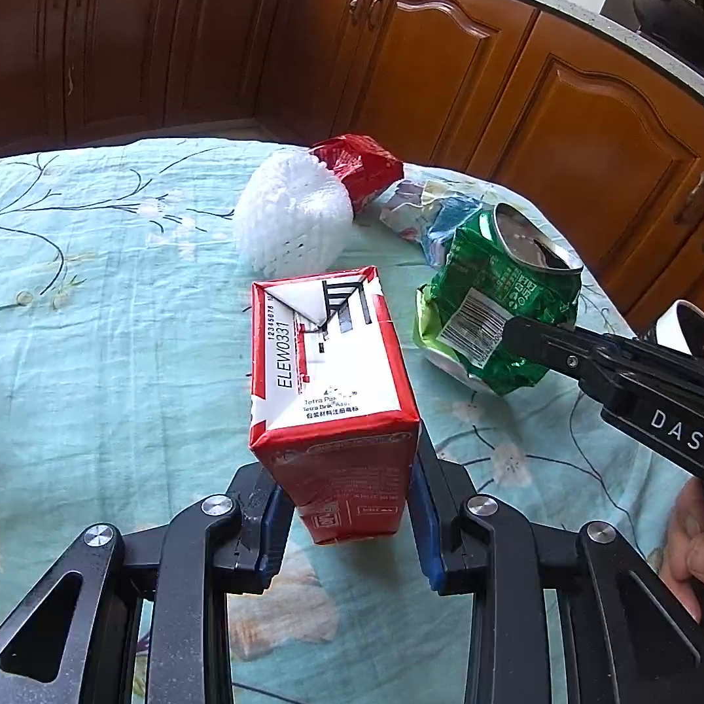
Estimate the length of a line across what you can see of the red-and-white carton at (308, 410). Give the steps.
Actual span ≈ 3.0 cm
Edges: (250, 418), (414, 396)
Apparent span = √((414 − 250)² + (418 − 396)²) = 165 px
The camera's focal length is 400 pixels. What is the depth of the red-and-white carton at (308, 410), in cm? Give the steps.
Depth = focal length × actual span / apparent span = 400 × 3.0 / 165 = 7.3 cm
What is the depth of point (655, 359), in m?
0.154
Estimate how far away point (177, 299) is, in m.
0.190
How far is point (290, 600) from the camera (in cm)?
11.7
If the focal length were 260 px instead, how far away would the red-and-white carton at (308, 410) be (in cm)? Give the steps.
Depth = focal length × actual span / apparent span = 260 × 3.0 / 165 = 4.7 cm
